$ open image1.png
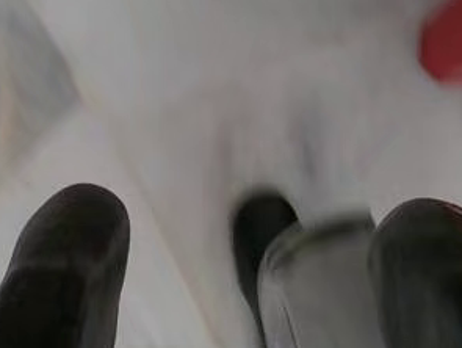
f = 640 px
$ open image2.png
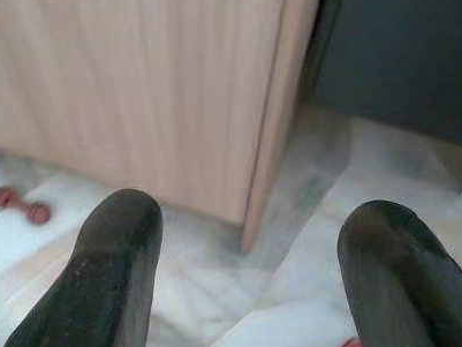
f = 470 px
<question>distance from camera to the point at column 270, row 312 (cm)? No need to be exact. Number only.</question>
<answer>75</answer>
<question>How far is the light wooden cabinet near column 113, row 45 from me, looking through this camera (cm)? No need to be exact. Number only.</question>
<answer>50</answer>
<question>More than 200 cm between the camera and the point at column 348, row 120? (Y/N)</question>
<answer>N</answer>
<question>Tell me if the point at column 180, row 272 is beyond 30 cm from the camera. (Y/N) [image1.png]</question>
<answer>Y</answer>
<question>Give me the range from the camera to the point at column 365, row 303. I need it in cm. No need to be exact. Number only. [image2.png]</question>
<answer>9</answer>
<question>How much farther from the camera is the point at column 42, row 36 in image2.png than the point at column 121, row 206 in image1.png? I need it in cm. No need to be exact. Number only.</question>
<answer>42</answer>
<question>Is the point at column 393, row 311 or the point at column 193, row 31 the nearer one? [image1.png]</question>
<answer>point at column 393, row 311</answer>
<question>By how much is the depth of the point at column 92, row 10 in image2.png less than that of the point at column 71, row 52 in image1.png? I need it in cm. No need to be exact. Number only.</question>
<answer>17</answer>
